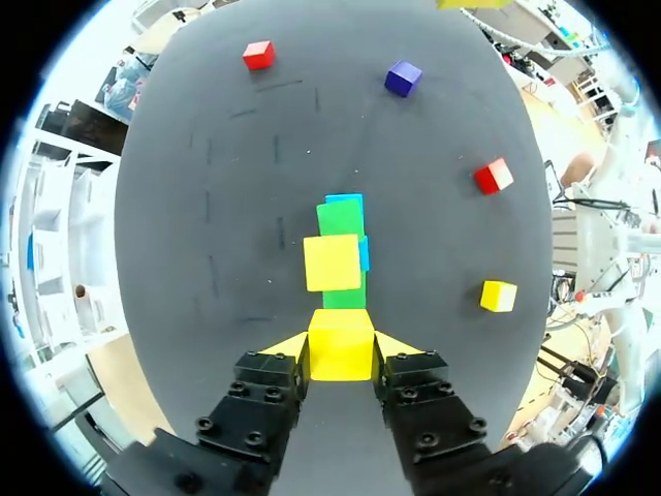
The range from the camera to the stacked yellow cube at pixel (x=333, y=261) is 12 cm.
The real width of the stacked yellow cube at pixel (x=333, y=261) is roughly 3 cm.
